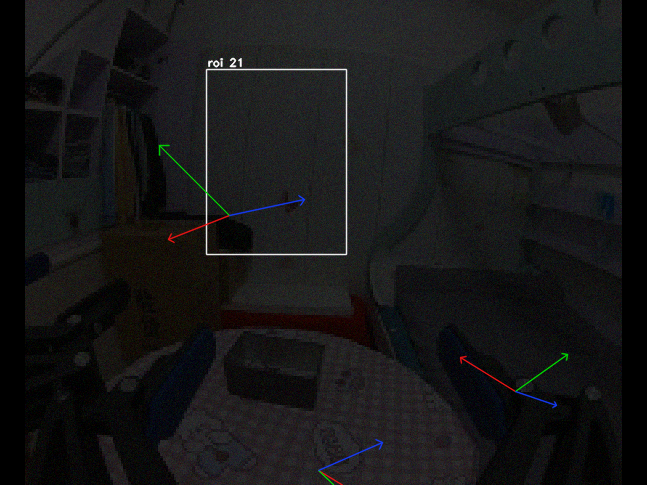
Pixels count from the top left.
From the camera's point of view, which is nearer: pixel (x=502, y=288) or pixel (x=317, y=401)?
pixel (x=317, y=401)
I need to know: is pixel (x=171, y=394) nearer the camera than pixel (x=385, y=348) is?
yes
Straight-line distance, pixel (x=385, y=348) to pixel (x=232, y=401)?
approximately 87.7 cm
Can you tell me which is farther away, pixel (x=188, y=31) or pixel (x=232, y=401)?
pixel (x=188, y=31)
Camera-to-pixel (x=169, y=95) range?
approximately 131.0 cm
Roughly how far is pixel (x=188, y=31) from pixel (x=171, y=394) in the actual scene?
approximately 204.8 cm
